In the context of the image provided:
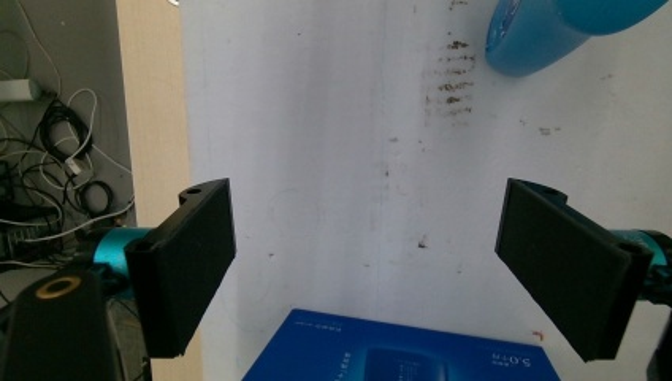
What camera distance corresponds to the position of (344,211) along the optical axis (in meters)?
0.340

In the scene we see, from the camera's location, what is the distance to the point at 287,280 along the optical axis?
14.47 inches

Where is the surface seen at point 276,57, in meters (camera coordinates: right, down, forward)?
(-0.056, -0.126, 0.328)

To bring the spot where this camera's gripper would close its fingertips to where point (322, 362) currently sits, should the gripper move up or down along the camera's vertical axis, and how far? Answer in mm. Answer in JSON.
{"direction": "down", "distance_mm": 139}

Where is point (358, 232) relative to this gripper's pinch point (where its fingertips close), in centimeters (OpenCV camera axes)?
(1.4, 3.6, 22.8)

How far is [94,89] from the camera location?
3.984 feet

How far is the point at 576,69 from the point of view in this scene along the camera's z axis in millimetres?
276

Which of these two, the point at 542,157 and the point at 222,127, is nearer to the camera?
the point at 542,157

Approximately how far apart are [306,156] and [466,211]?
16.0cm

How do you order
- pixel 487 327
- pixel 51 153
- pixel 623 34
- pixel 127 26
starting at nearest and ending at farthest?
pixel 623 34 → pixel 487 327 → pixel 127 26 → pixel 51 153

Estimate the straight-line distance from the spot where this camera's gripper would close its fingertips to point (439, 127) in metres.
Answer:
0.220

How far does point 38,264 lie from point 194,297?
69.37 inches

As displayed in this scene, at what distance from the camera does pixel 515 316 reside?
32.1 centimetres

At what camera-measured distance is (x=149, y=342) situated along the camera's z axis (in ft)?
0.235

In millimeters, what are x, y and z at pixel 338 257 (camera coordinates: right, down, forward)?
(4, 70, 350)

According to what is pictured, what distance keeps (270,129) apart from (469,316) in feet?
0.878

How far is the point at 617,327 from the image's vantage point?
66mm

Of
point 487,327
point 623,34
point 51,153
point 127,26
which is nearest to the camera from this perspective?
point 623,34

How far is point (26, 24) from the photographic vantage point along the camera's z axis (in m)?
1.236

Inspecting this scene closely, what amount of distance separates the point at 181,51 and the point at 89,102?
1.151 m

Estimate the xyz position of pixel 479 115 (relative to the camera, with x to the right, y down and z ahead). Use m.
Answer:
(0.126, -0.065, 0.298)

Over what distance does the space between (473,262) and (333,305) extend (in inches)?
5.78

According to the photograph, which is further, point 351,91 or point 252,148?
point 252,148

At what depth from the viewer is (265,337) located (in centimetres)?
38.8

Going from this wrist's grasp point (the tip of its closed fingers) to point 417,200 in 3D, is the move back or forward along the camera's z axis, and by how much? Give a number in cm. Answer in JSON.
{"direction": "forward", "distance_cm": 21.0}

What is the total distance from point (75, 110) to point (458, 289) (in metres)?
1.459

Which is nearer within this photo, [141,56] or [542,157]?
[542,157]
